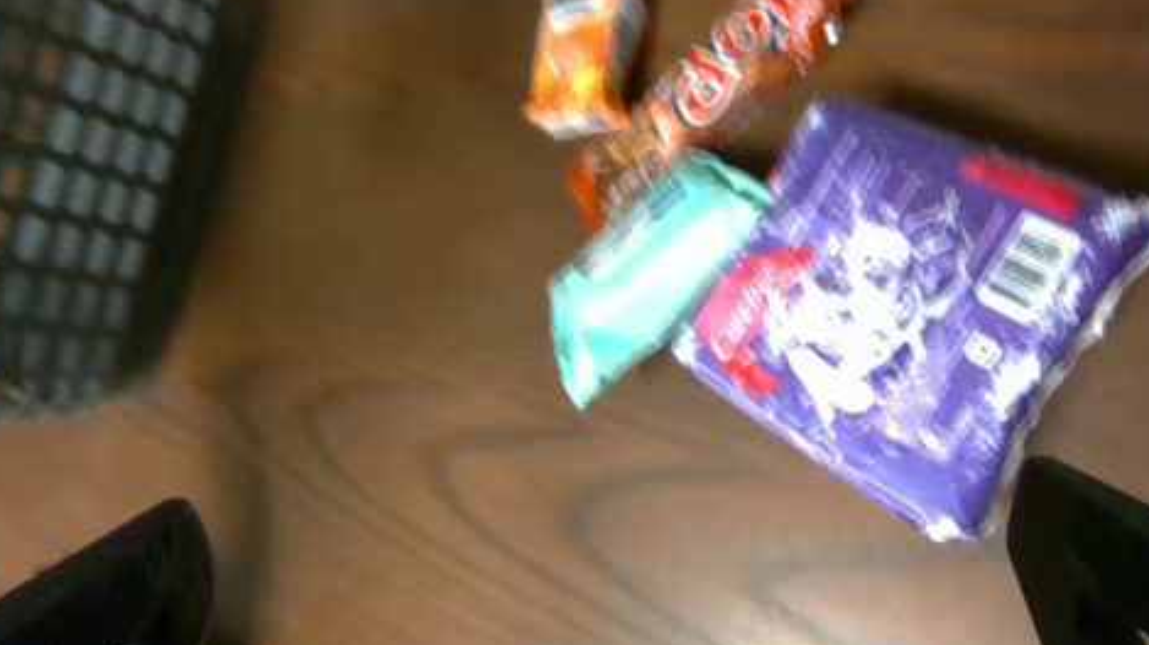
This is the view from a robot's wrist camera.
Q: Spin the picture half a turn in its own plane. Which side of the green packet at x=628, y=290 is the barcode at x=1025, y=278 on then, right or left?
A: left
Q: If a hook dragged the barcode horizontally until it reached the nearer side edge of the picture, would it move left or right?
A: right
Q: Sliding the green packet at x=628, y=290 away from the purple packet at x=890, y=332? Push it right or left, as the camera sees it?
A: left
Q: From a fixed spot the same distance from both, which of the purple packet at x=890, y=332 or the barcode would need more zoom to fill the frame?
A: the barcode
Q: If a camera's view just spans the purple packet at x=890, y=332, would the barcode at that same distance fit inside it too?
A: yes
